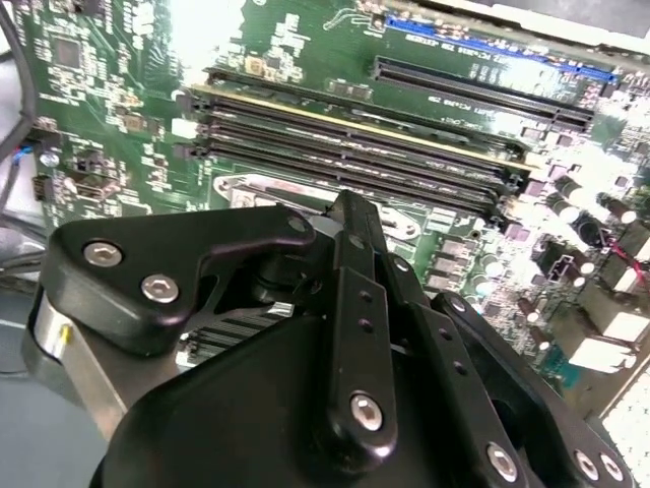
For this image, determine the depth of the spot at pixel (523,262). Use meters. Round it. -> around 0.20 m
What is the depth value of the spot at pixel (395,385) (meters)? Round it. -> around 0.08 m
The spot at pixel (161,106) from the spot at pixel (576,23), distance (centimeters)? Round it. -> around 16 cm
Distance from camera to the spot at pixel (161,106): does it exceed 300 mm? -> no
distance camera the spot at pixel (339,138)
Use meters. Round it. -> around 0.18 m
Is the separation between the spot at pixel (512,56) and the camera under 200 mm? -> yes
